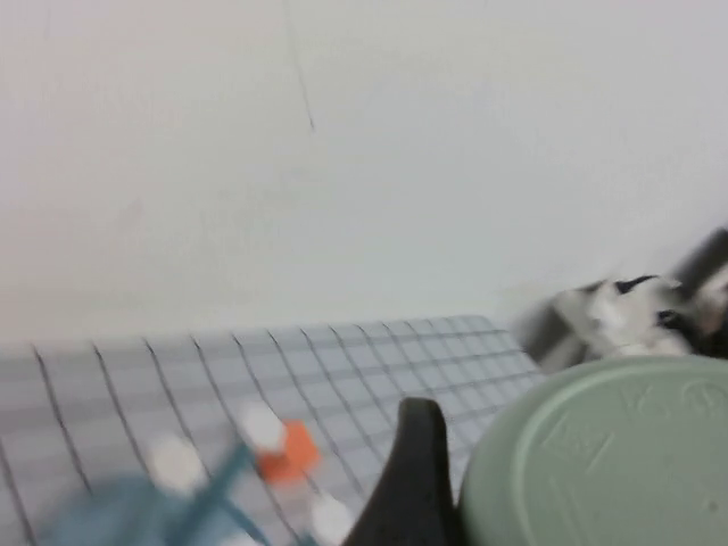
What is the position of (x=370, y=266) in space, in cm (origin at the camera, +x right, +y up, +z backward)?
(0.4, 1.4, -74.1)

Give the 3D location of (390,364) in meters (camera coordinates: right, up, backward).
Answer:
(0.028, -0.100, -0.813)

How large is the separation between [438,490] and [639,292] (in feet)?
3.749

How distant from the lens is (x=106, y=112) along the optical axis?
458mm

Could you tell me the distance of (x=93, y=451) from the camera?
0.547 metres

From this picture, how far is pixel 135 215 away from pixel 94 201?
34mm

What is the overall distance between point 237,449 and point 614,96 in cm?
54.9

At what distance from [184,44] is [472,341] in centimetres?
61.7

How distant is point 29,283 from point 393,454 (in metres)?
0.507

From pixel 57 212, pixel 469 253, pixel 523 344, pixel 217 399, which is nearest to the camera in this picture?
pixel 57 212

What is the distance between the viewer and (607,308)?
3.494 feet

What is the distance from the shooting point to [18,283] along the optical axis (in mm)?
524

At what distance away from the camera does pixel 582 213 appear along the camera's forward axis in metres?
0.905

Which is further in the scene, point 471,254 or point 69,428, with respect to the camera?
point 471,254

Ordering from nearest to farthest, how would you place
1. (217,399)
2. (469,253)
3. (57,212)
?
(57,212) → (217,399) → (469,253)

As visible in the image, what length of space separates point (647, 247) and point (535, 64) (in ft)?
1.820

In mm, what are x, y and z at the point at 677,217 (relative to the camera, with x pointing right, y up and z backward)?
(474, 95, -1065)

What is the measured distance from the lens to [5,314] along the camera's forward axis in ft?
1.767

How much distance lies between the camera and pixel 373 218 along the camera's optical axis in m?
0.683

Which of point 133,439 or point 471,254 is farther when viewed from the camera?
point 471,254

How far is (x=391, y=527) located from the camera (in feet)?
0.252

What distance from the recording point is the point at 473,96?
0.633m
